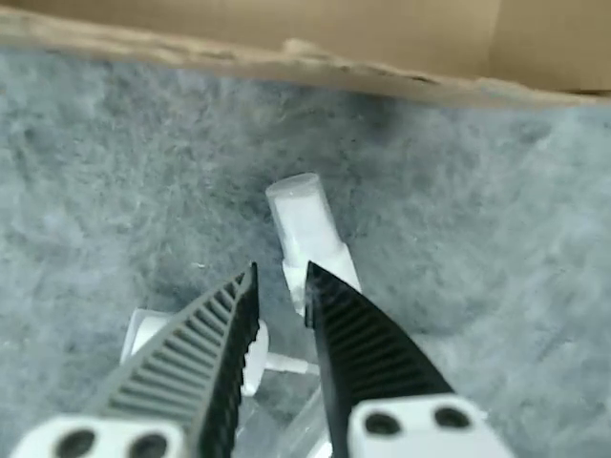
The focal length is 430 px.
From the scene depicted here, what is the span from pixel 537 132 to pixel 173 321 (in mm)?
135

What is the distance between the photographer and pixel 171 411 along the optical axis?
0.081m

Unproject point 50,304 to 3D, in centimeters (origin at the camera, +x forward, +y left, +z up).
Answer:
(13.5, 7.8, -2.2)

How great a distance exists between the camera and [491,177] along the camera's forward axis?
15.1 centimetres

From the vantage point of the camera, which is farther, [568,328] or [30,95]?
[568,328]

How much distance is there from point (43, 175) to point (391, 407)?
0.115 metres

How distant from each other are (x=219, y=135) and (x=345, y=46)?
0.160 ft

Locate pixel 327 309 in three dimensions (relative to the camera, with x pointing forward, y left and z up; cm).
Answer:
(11.8, -0.7, -2.1)

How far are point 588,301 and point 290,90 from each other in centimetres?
13.8

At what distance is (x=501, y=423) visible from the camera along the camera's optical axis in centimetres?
17.1

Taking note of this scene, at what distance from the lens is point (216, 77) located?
5.11 inches

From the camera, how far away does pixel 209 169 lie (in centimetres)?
13.5

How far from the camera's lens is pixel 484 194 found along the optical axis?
0.499ft

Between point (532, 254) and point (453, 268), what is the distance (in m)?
0.031

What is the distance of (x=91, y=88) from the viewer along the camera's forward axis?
0.124 meters

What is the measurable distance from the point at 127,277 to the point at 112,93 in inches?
2.19

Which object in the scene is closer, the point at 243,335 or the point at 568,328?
the point at 243,335

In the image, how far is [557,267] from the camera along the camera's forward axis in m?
0.162

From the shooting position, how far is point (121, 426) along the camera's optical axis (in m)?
0.074

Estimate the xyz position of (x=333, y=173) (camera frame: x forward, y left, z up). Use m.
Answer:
(0.142, -0.010, 0.020)
